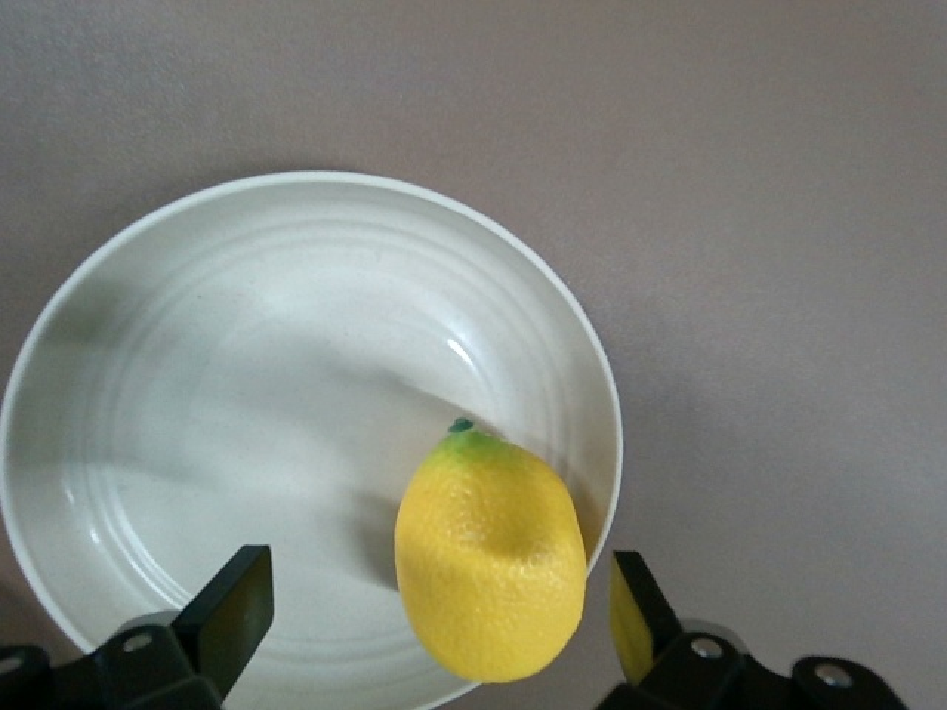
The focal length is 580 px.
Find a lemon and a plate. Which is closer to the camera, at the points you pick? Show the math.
Lemon: at (490, 555), depth ≈ 16.4 cm
Plate: at (222, 370), depth ≈ 18.8 cm
Compare the depths: 16.4 < 18.8
Answer: lemon
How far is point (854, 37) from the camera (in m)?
0.209
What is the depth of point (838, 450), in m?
0.251
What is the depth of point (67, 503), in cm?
17.9
